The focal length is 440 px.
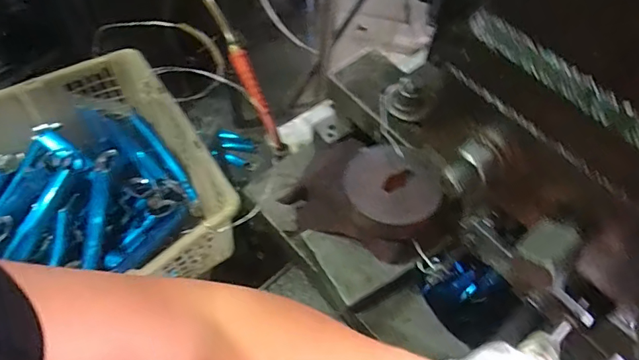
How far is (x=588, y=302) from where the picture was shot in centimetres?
41.8

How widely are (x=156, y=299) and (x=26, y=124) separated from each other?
517 mm

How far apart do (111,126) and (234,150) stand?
790 millimetres

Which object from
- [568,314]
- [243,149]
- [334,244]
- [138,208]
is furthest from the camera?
[243,149]

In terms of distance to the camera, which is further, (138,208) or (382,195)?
(138,208)

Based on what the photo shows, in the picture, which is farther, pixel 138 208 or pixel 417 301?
pixel 138 208

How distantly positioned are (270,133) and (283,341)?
0.376 metres

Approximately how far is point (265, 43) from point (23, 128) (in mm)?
1278

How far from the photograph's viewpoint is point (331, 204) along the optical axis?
52.3 cm

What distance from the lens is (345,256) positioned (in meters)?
0.510

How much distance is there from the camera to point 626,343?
0.432 meters

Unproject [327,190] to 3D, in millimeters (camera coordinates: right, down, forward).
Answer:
(9, 13, 520)

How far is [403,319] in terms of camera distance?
52.3 centimetres

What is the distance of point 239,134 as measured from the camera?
151.0cm

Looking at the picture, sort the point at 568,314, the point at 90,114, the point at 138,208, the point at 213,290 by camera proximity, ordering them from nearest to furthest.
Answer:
the point at 213,290 → the point at 568,314 → the point at 138,208 → the point at 90,114

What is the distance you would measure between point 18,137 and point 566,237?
724mm

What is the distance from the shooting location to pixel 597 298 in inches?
16.36

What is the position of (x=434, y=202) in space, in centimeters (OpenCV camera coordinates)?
(11.4, 2.3, 43.5)

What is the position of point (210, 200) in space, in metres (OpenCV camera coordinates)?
(-0.162, 0.031, 0.650)

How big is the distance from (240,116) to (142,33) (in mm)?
803

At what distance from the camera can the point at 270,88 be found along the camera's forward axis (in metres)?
1.571

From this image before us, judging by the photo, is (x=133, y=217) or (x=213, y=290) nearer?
(x=213, y=290)

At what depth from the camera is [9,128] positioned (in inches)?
25.44
